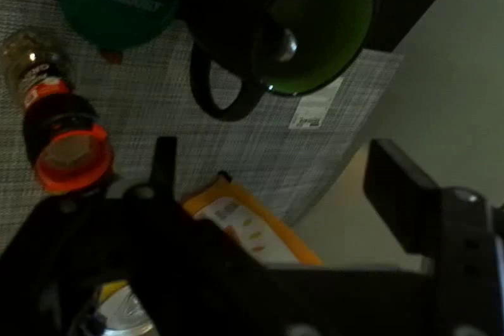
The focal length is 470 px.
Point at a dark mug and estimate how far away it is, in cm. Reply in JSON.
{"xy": [282, 2], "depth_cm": 24.5}
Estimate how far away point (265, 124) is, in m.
0.453
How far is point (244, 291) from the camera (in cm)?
7.9
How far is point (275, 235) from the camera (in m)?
0.407
